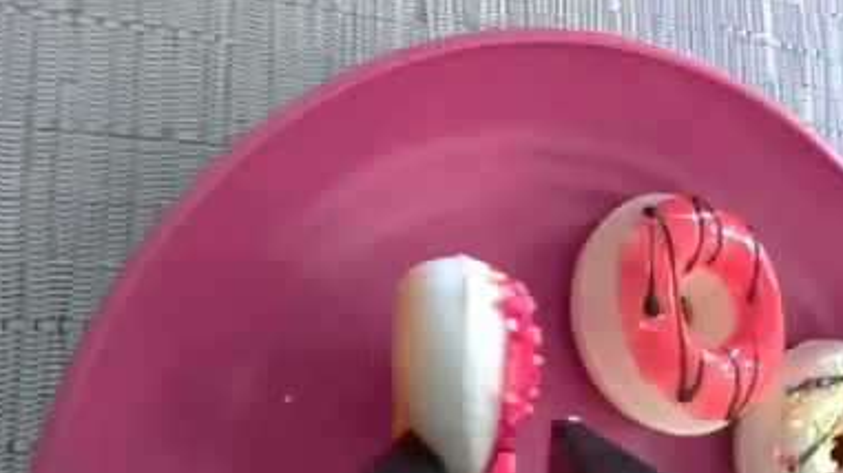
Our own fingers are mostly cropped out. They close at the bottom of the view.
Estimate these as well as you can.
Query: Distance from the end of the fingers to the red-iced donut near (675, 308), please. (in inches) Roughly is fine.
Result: Something like 2 inches.
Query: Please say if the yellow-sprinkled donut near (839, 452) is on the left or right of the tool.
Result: Right, no doubt.
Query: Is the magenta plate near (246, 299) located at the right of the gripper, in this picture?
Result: no
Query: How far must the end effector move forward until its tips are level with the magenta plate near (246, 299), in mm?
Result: Roughly 18 millimetres ahead of the tips.
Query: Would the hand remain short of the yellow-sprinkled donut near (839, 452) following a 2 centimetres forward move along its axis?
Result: yes
